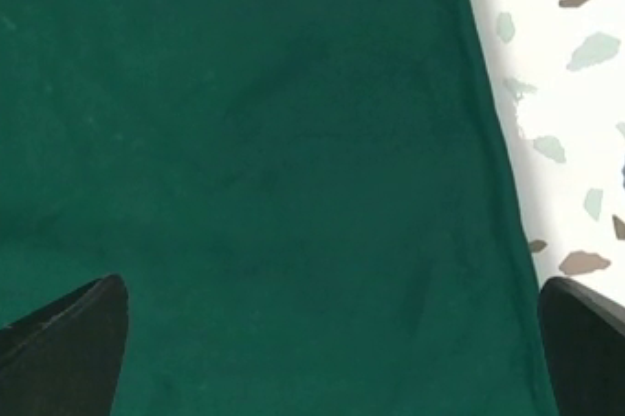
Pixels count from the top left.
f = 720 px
How far is the cloth @ (87,19) from my fingertips in cm? A rough figure will do.
21

